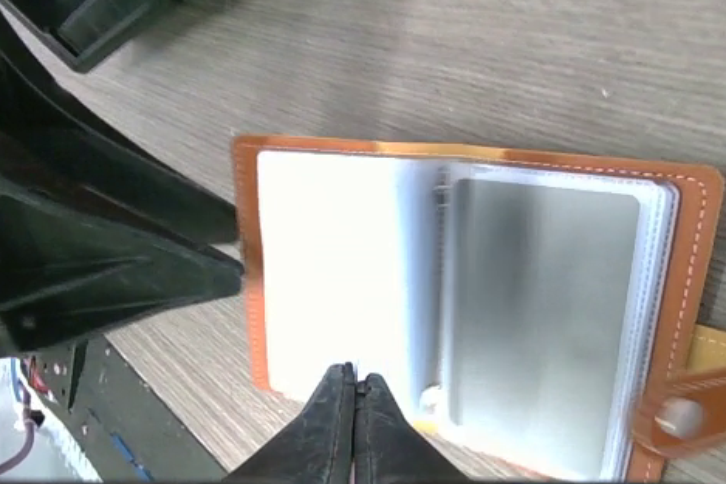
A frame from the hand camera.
Width of the card holder at (366, 235) please. Report lengths in centimeters. Roughly is fine. Answer: A gripper closing on the card holder at (366, 235) needs an opening of about 10 cm.
How long is it, the card holder at (366, 235), in centimeters? Roughly is fine. Answer: The overall length of the card holder at (366, 235) works out to 15 cm.
